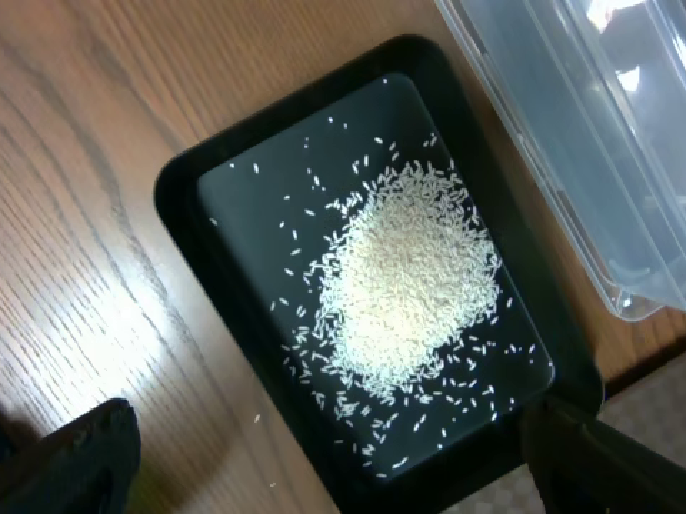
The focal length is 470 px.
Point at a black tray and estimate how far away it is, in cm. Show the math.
Pixel: (392, 94)
Endpoints: (282, 101), (490, 480)
Size in the image = sqrt((490 - 282)^2 + (480 - 101)^2) = 432 px
Real size ≈ 29.0 cm
Distance from the camera = focal length * real size / size in the image = 470 * 29.0 / 432 = 31.6 cm
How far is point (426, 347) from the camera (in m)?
0.321
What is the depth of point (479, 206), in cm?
31.2
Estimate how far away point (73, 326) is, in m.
0.301
